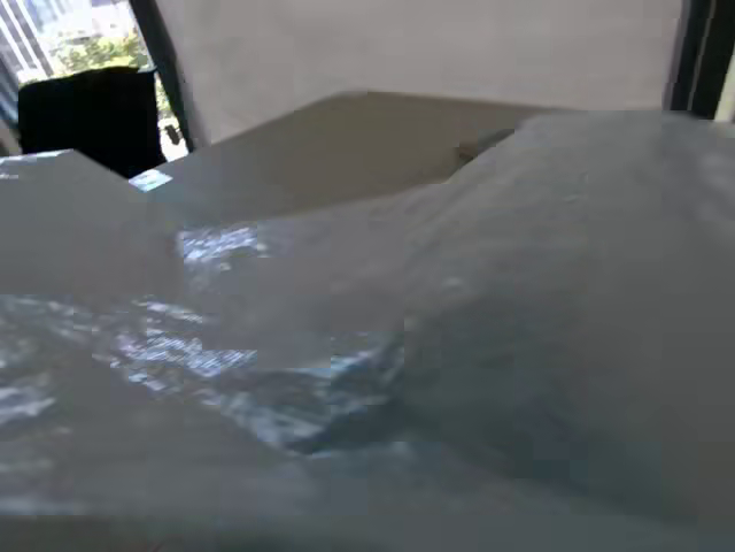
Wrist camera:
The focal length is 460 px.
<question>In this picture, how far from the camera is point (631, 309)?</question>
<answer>It's about 20.0 centimetres away.</answer>
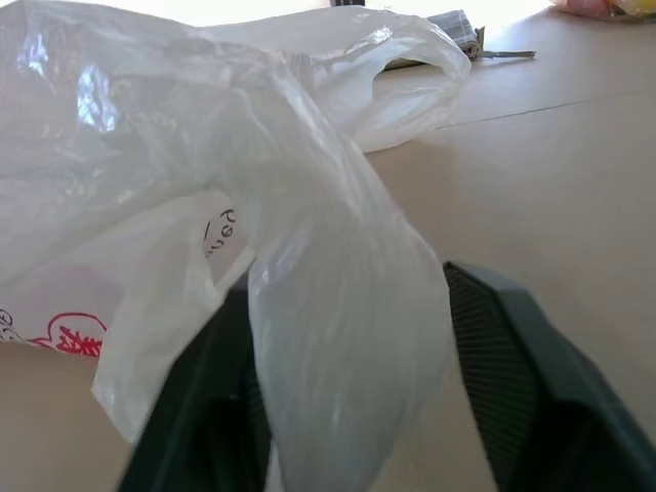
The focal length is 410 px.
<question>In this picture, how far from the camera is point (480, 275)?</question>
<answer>It's about 8.2 centimetres away.</answer>
